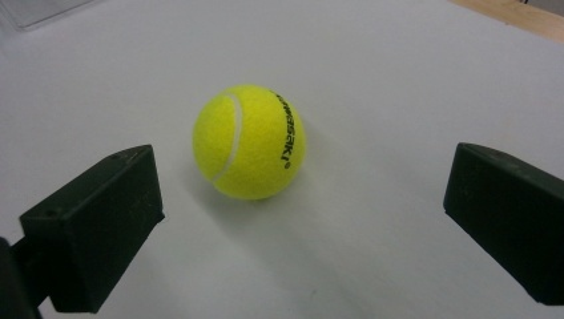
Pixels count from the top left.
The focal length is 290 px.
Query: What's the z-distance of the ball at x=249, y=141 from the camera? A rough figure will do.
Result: approx. 145 mm
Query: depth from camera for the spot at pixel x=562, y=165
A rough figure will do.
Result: approx. 198 mm
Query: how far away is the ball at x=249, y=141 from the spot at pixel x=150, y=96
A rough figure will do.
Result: approx. 145 mm
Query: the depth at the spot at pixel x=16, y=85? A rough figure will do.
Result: approx. 253 mm
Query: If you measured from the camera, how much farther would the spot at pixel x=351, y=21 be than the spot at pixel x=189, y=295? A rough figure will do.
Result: approx. 150 mm
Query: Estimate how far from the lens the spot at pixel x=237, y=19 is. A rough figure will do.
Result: approx. 309 mm
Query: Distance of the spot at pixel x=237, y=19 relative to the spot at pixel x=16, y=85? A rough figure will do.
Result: approx. 212 mm
